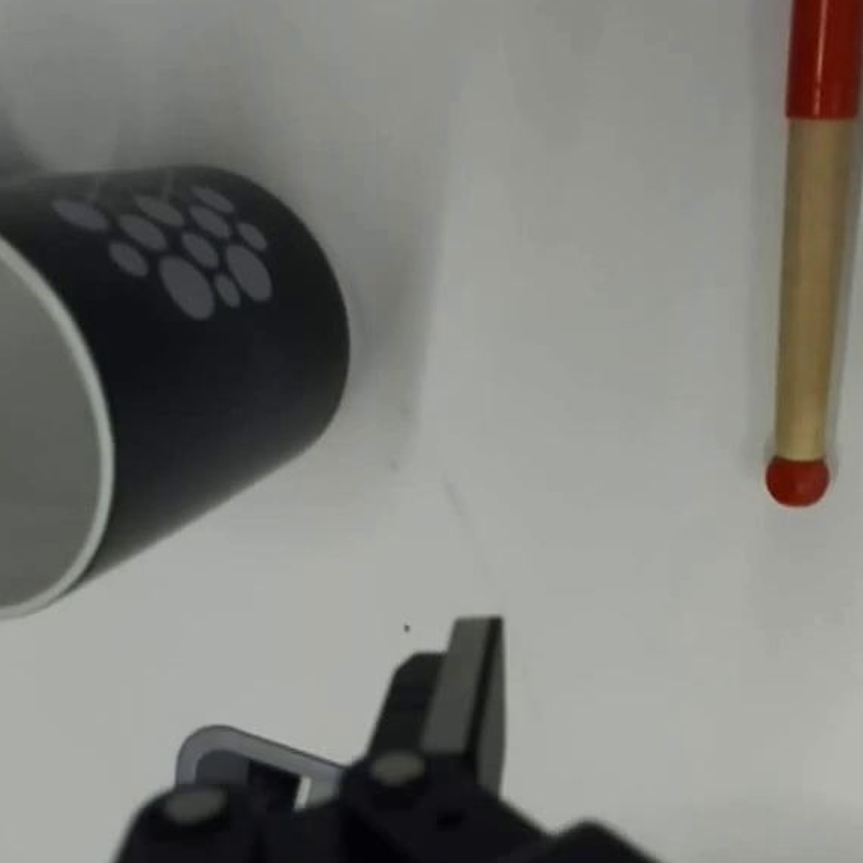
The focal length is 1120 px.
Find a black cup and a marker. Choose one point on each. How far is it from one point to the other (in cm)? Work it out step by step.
Black cup: pixel (154, 375), depth ≈ 20.9 cm
Marker: pixel (818, 239), depth ≈ 24.0 cm
Gap in the image plane ≈ 13.4 cm
Depth gap = 24.0 − 20.9 = 3.1 cm
Distance = √(gap in the image plane² + depth gap²) = √(13.4² + 3.1²) = 13.8 cm
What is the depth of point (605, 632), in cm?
29.7
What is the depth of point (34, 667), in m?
0.350
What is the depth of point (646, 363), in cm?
27.0
